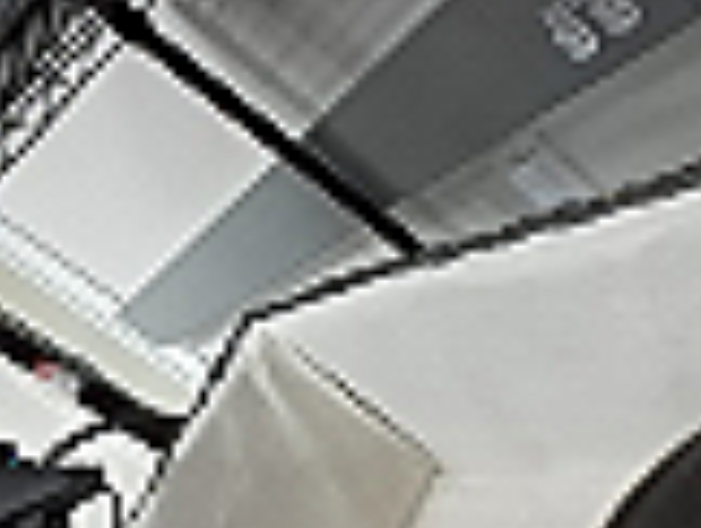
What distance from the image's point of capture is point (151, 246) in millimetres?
1283

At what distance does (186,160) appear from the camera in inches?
39.73

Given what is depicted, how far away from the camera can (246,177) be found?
966mm

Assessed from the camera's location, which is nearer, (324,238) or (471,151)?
(471,151)

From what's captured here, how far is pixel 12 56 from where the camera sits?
22.15 inches

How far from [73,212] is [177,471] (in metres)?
1.012

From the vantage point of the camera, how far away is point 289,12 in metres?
0.736

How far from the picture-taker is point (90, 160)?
1143 millimetres

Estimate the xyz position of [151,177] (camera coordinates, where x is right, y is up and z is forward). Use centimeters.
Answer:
(-27.8, 12.2, 109.7)

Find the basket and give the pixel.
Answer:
[575, 411]

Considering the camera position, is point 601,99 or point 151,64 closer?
point 601,99

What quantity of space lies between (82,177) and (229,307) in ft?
1.001

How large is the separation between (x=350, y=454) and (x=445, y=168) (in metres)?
0.376

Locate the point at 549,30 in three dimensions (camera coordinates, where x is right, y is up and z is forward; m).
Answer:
(0.148, 0.173, 0.555)

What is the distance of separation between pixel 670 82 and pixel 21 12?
0.474 meters

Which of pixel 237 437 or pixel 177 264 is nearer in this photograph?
pixel 237 437

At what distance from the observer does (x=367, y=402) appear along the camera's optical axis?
0.452 m

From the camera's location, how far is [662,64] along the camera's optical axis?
57.8 centimetres
